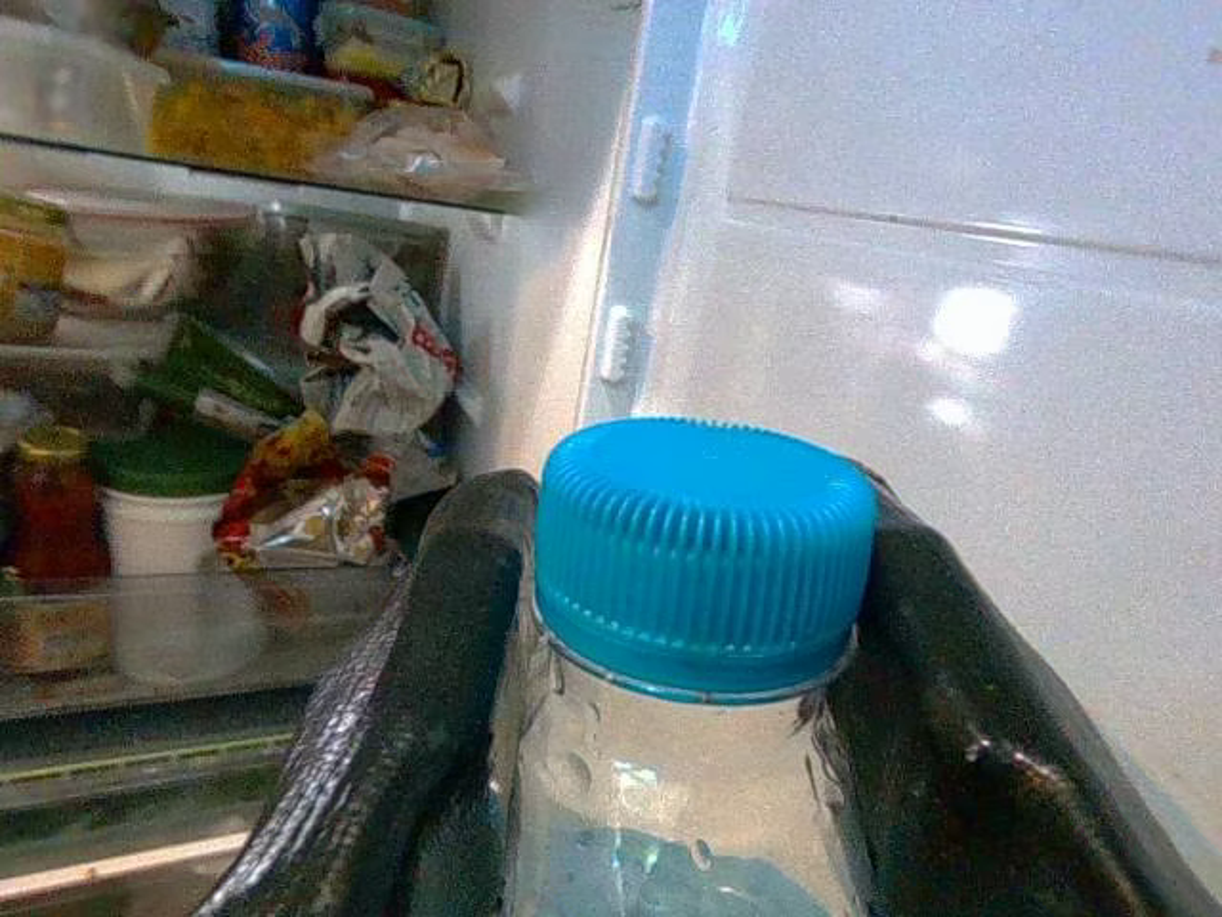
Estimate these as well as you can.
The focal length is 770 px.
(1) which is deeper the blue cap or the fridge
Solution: fridge
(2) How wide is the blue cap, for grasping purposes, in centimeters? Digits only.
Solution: 2.9
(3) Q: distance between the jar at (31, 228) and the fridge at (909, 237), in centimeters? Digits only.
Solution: 54.9
